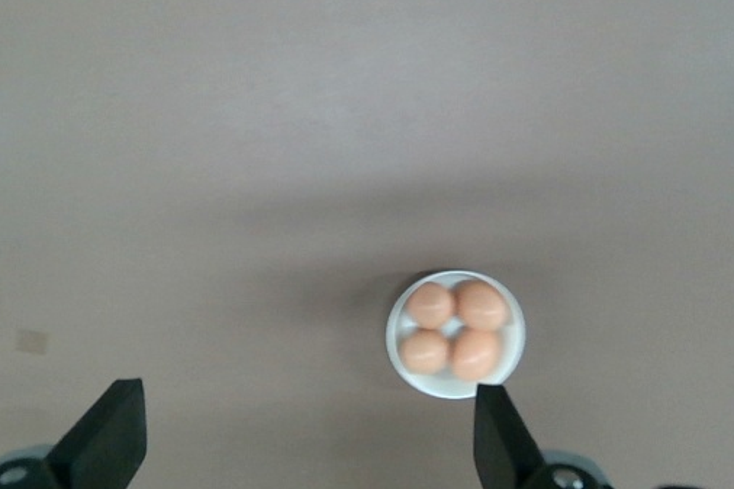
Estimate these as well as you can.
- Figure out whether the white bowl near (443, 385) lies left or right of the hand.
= right
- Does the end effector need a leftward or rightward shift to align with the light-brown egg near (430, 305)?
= right
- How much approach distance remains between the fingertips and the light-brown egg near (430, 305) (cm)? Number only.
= 32.1
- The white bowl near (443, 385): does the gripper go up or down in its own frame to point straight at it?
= down
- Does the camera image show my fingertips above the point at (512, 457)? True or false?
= true
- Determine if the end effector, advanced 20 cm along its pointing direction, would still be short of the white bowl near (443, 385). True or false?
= true
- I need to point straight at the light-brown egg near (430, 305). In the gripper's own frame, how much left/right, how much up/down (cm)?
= right 8.2, down 7.8
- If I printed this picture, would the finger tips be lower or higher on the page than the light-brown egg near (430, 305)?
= lower
